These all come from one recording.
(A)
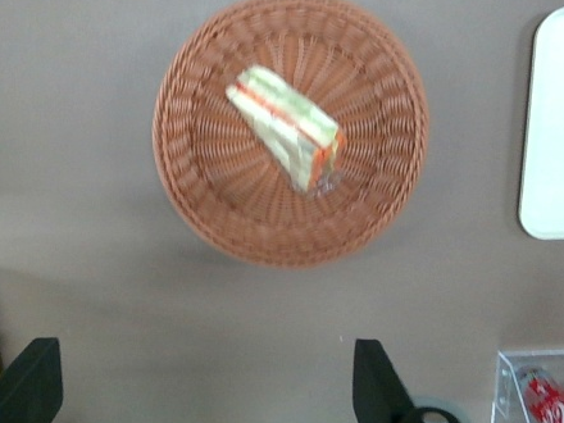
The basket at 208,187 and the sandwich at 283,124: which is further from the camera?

the basket

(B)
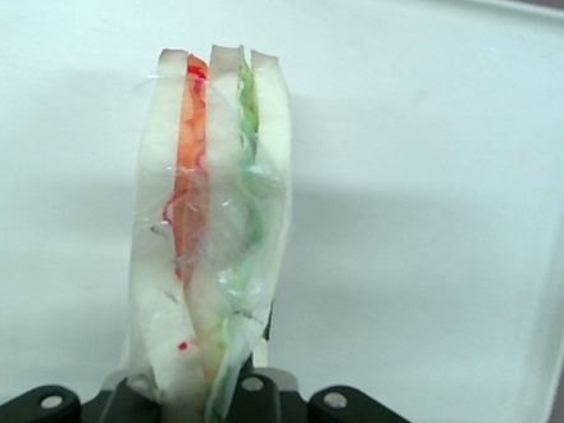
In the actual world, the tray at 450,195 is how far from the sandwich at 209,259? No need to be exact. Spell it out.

twenty centimetres

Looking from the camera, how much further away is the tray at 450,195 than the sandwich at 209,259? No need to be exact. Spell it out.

seventeen centimetres

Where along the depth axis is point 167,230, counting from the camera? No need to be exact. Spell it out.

twelve centimetres

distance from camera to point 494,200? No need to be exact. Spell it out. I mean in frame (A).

sixty-one centimetres

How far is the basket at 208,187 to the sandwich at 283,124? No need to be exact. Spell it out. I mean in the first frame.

fourteen centimetres

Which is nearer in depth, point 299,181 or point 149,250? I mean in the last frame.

point 149,250

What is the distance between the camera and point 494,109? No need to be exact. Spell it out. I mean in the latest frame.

twenty-eight centimetres

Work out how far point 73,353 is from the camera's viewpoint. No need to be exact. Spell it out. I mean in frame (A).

sixty-three centimetres

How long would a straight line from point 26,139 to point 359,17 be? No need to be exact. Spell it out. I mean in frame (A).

forty centimetres

